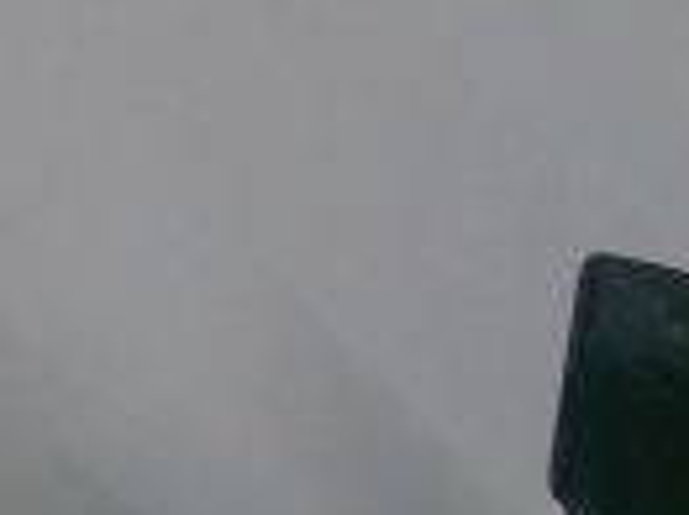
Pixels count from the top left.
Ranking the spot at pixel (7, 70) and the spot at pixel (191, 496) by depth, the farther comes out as the spot at pixel (7, 70).
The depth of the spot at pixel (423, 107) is 190 mm.
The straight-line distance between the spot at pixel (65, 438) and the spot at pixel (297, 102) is 72 mm.
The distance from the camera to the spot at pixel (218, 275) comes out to 150 mm.
